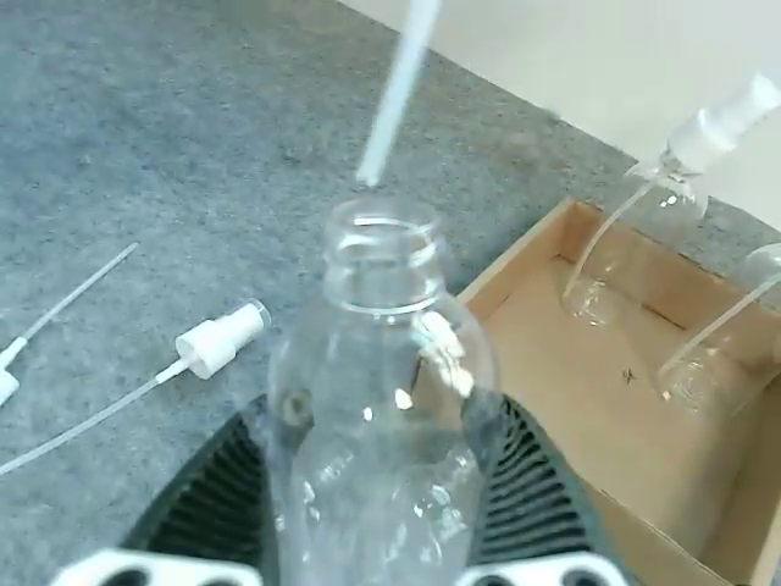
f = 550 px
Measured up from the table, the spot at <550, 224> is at 1.5 in.
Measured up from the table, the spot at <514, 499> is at 5.5 in.
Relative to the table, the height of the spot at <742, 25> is 4.3 in.
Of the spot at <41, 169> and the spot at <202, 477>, the spot at <202, 477> is higher.
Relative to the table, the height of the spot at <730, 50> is 3.7 in.
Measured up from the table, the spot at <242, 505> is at 5.3 in.
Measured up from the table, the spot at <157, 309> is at 0.0 in.
